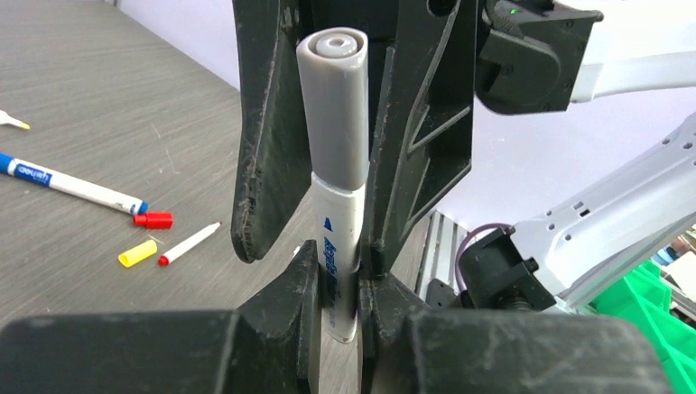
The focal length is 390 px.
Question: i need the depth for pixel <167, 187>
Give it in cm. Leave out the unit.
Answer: 41.8

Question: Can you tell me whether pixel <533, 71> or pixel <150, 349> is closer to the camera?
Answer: pixel <150, 349>

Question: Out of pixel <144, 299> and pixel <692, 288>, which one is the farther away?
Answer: pixel <692, 288>

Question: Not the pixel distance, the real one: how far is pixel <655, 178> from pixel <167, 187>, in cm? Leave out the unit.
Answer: 46.1

